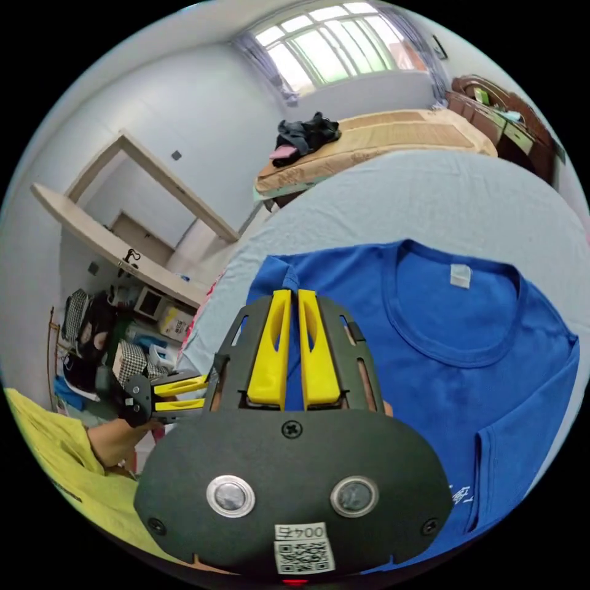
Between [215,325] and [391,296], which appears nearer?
[391,296]

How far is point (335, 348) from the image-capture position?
0.077 m

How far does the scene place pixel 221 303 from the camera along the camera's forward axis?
35.0 cm

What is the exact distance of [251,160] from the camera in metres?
1.949

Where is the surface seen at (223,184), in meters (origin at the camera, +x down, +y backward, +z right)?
(-1.496, -1.839, -0.948)

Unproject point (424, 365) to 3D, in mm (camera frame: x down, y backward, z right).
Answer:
(69, -139, 133)

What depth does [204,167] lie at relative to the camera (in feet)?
5.237

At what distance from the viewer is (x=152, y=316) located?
1251 mm

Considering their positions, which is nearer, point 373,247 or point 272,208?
point 373,247

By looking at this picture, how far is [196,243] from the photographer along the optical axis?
9.836 ft

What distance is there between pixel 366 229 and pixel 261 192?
1.757m

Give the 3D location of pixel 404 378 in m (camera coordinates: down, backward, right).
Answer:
(0.083, -0.144, 0.113)

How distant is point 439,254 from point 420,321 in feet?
0.314

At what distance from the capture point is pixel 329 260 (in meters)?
0.257

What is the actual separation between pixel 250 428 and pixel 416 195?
0.375m

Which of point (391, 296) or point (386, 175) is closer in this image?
point (391, 296)

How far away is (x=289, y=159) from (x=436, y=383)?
182.6 cm

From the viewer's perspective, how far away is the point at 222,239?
242.5 centimetres

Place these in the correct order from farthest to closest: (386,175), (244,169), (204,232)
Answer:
(204,232) > (244,169) > (386,175)

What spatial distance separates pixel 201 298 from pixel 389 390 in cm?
142.5

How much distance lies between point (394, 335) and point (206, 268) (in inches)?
101.09

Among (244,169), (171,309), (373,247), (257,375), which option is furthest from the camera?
(244,169)

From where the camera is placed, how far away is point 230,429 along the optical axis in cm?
4.3
